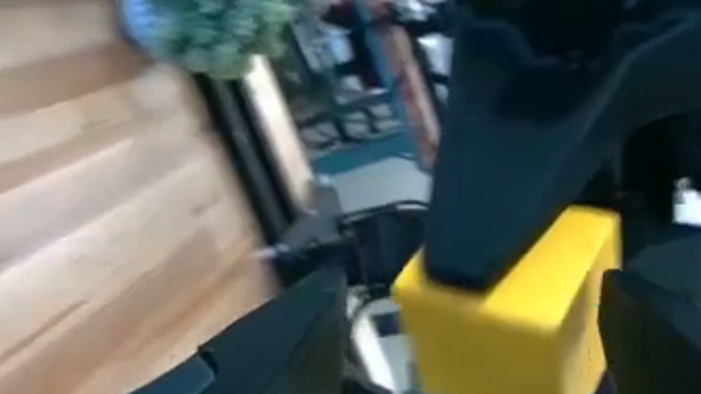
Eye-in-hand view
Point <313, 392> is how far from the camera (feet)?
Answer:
0.3 feet.
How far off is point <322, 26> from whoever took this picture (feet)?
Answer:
10.6 feet.
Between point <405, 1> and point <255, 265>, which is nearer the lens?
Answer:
Point <255, 265>.
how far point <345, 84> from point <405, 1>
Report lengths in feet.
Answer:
5.0 feet.
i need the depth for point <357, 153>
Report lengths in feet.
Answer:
6.3 feet.
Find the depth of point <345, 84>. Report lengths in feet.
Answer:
10.9 feet.
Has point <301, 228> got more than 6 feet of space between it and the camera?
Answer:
Nope.
